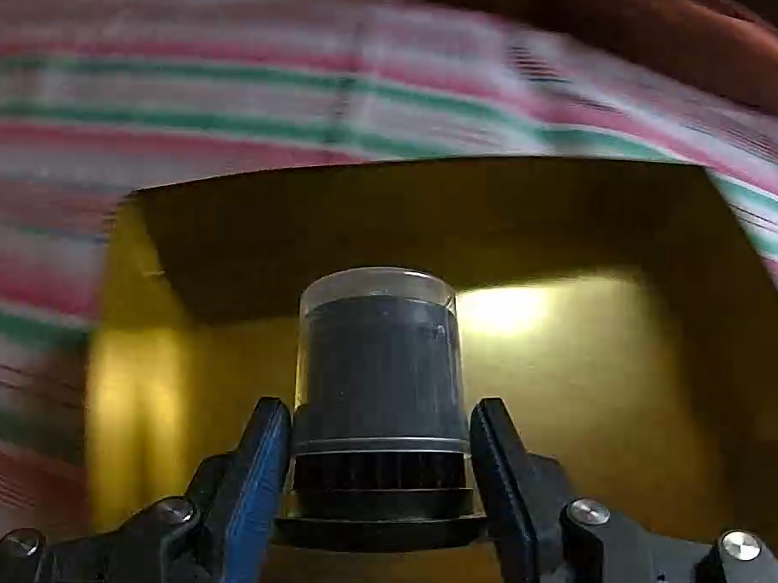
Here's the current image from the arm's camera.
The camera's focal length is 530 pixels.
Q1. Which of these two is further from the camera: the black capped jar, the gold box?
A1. Between the black capped jar and the gold box, the one lying at greater depth is the gold box.

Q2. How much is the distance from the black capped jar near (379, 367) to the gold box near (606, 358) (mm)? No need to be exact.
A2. The distance separating the black capped jar and the gold box is roughly 155 millimetres.

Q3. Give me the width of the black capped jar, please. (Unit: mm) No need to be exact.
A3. The width across the black capped jar works out to 38 millimetres.

